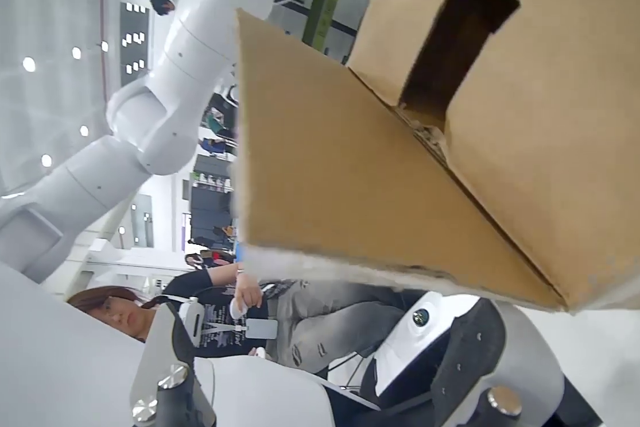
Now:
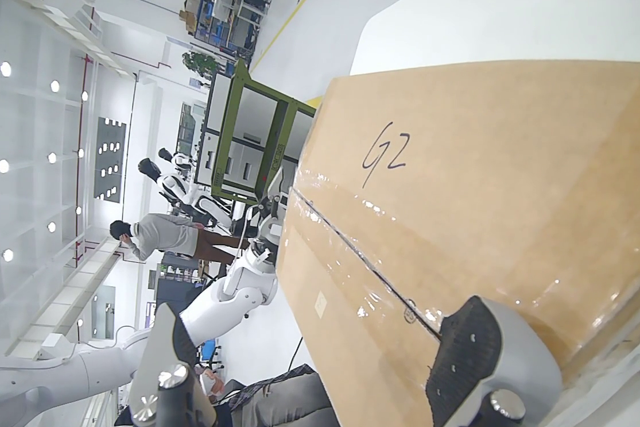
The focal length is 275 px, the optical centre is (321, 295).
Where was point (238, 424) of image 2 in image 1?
[273, 312]
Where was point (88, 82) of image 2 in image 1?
out of view
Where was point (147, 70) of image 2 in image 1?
out of view
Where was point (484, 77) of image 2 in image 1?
out of view
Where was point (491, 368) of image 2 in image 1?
on the gripper
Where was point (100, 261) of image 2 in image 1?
hidden
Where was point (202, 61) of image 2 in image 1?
out of view
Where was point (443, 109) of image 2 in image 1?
out of view
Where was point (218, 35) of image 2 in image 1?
out of view
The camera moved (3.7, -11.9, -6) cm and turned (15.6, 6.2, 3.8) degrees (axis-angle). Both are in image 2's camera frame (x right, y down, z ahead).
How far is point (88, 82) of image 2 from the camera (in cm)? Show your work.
In image 1: out of view, so can't triangulate
Estimated depth ~ 484.6 cm
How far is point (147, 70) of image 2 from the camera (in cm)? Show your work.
In image 1: out of view, so can't triangulate
Estimated depth ~ 499.2 cm
